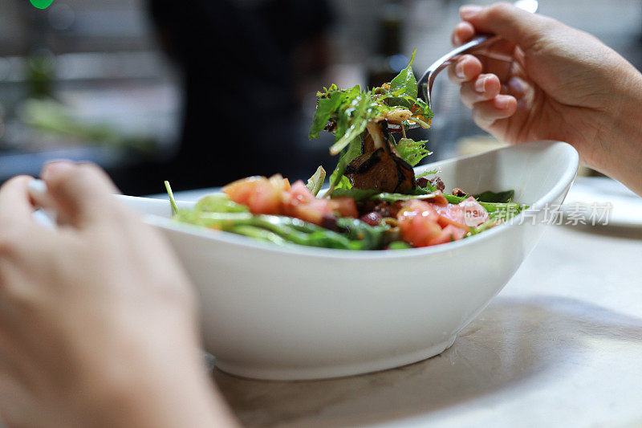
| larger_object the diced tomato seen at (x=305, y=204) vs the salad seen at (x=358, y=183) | salad |
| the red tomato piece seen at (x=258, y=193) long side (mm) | 33 |
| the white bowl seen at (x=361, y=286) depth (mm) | 428 |
